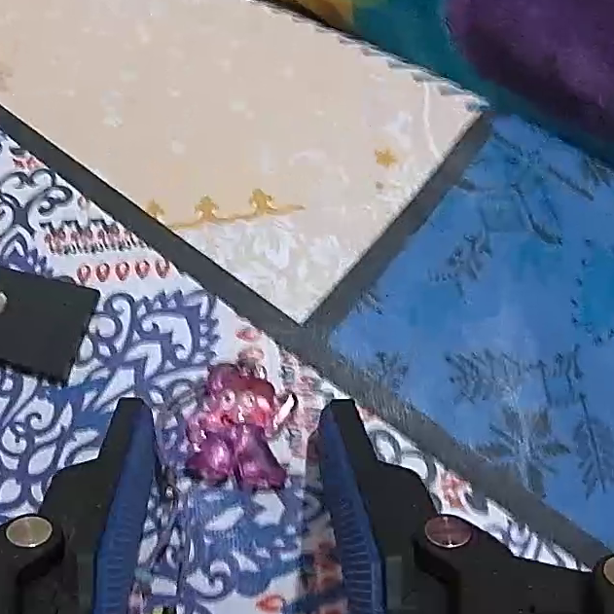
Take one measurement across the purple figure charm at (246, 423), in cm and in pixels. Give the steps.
Actual size ~ 2.0 cm
Opposite edges: (191, 416), (282, 428)
Size in pixels = sqrt((282 - 191)**2 + (428 - 416)**2) = 92 px
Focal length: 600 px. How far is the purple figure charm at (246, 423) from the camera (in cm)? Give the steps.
Distance from the camera = focal length * actual size / size in pixels = 600 * 2.0 / 92 = 13.0 cm
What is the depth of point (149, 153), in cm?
17.4
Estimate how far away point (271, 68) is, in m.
0.19
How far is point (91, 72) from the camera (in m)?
0.20
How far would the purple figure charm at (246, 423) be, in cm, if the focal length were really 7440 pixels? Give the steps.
Distance from the camera = focal length * actual size / size in pixels = 7440 * 2.0 / 92 = 161.7 cm
